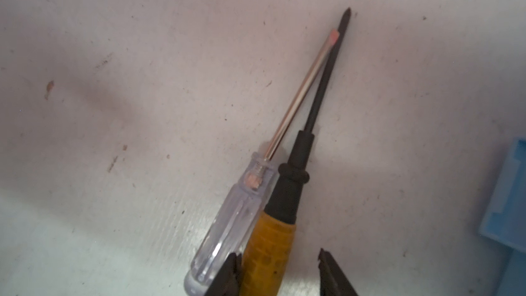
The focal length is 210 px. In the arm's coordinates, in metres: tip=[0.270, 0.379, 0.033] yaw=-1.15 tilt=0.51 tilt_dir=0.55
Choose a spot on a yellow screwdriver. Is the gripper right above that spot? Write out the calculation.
Yellow screwdriver: at (270, 236)
Spot straight below the gripper: (273, 263)
Gap right in the image ≈ -0.002 m
Gap up in the image ≈ 0.011 m
Image right, in the arm's axes = (cos(yaw), sin(yaw)) = (cos(-1.15), sin(-1.15)) = (0.408, -0.913)
Image up, in the arm's axes = (-sin(yaw), cos(yaw)) = (0.913, 0.408)
Move = gap right × image right + gap up × image up = -0.002 × (0.408, -0.913) + 0.011 × (0.913, 0.408) = (0.009, 0.006) m
Target = tip + move = (0.270, 0.379) + (0.009, 0.006) = (0.279, 0.385) m
Length of the move = √(0.009² + 0.006²) = 0.011 m
Lined up (within 0.02 m)? 0.011 < 0.02, so yes
